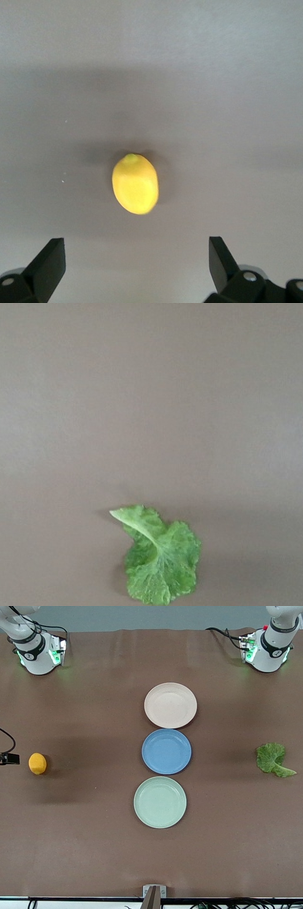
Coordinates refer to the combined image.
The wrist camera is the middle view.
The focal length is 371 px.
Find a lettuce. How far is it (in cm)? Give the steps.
Pixel: (159, 556)
Opposite edges: (151, 508), (171, 601)
Size in pixels = sqrt((171 - 151)^2 + (601 - 508)^2) = 95 px
Physical size: about 14.0 cm
Distance = focal length * physical size / size in pixels = 371 * 14.0 / 95 = 54.7 cm
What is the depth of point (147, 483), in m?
0.549
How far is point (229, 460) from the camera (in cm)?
55.0
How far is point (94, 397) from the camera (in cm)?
53.3
